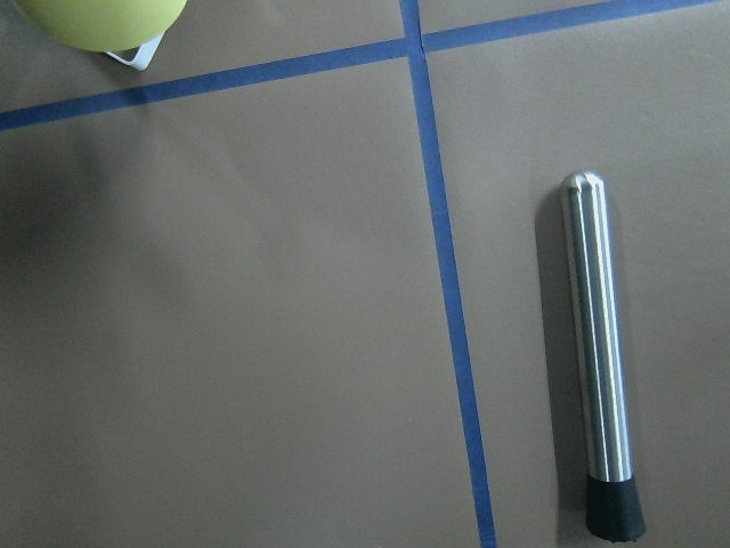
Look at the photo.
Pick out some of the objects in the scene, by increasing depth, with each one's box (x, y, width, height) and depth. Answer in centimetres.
- silver metal rod: [562, 172, 71, 310], 28.5 cm
- white plastic part: [106, 32, 58, 39], 28.9 cm

